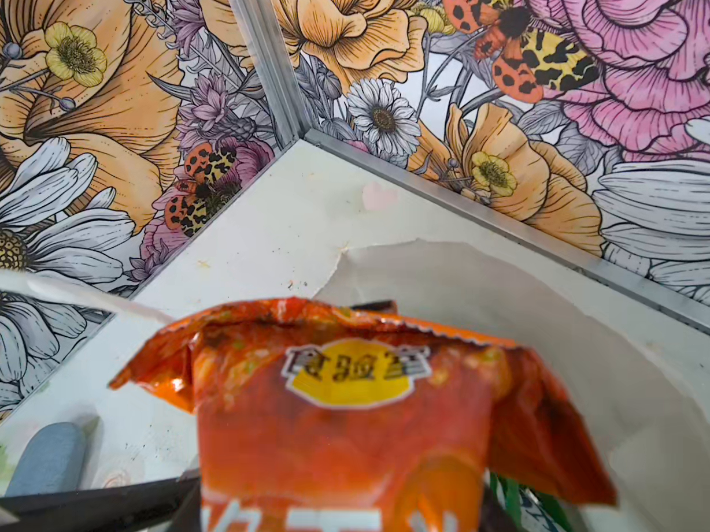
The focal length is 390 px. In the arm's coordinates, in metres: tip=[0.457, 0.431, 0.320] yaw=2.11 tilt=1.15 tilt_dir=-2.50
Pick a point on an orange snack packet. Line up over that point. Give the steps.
Orange snack packet: at (359, 414)
Spot straight below the gripper: (334, 451)
Gap right in the picture ≈ 0.010 m
Gap up in the picture ≈ 0.001 m
Picture right, in the arm's axes = (cos(yaw), sin(yaw)) = (cos(2.11), sin(2.11)) = (-0.513, 0.858)
Picture up, in the arm's axes = (-sin(yaw), cos(yaw)) = (-0.858, -0.513)
Move = gap right · picture right + gap up · picture up = 0.010 · (-0.513, 0.858) + 0.001 · (-0.858, -0.513) = (-0.006, 0.008) m
Target = tip + move = (0.457, 0.431) + (-0.006, 0.008) = (0.451, 0.439) m
Distance to move = √((-0.006)² + 0.008²) = 0.010 m
Already lined up (within 0.02 m)? 0.010 < 0.02, so yes
